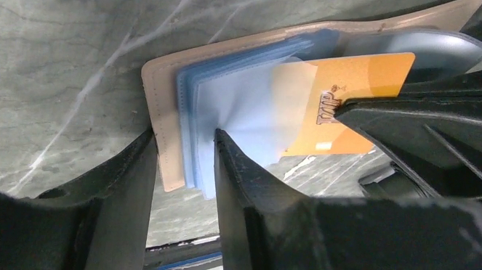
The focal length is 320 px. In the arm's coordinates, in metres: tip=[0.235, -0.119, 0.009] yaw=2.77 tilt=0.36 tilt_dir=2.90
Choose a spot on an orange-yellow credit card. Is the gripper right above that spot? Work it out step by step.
Orange-yellow credit card: pixel (355, 77)
Going straight down, the gripper lands at: (184, 134)
Gap right in the image ~ 0.071 m
Gap up in the image ~ 0.030 m
Image right, in the arm's axes = (cos(yaw), sin(yaw)) = (cos(2.77), sin(2.77)) = (-0.932, 0.363)
Image up, in the arm's axes = (-sin(yaw), cos(yaw)) = (-0.363, -0.932)
Move = gap right * image right + gap up * image up = 0.071 * (-0.932, 0.363) + 0.030 * (-0.363, -0.932) = (-0.077, -0.002) m
New position = tip + move = (0.235, -0.119) + (-0.077, -0.002) = (0.158, -0.121) m
Distance to move = sqrt((-0.077)**2 + (-0.002)**2) = 0.077 m
Lined up (within 0.02 m)? 0.077 >= 0.02, so no
